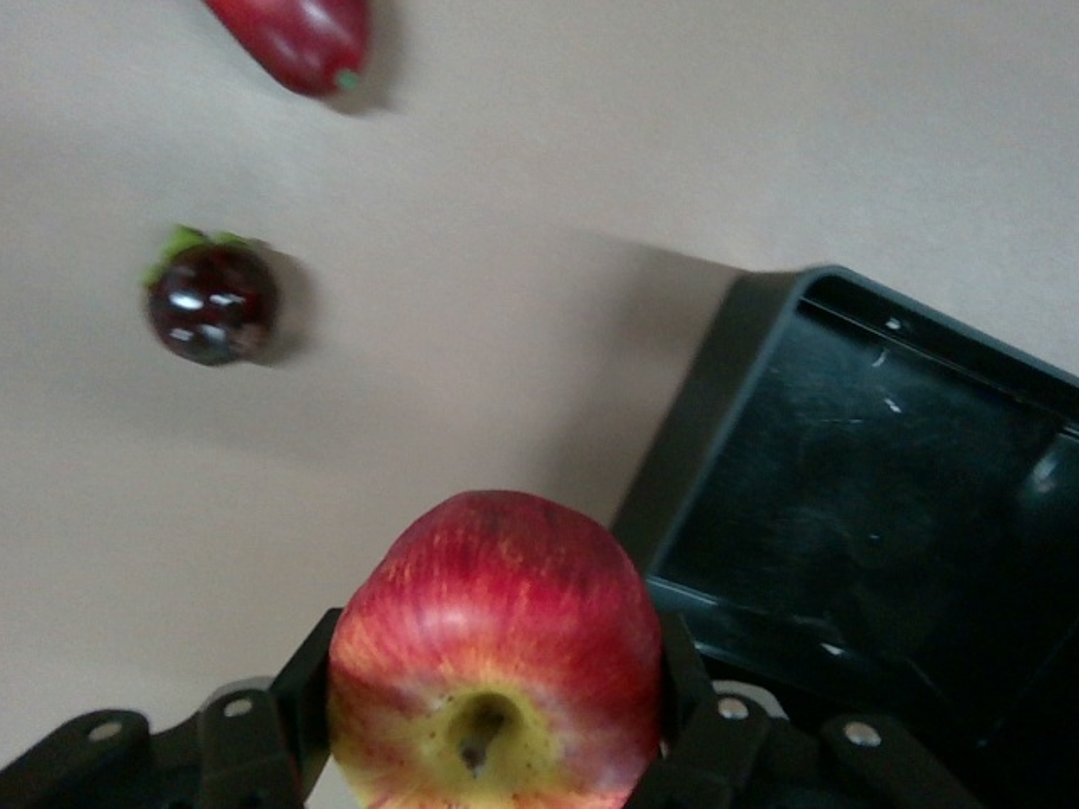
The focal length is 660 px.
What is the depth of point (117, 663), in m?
0.409
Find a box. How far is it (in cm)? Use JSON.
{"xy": [852, 501], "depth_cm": 38.3}
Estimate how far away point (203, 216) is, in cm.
33.3
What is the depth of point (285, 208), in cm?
33.3
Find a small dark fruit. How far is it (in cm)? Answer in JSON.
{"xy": [211, 290], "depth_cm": 29.6}
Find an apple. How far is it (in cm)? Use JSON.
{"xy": [496, 648], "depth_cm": 11.4}
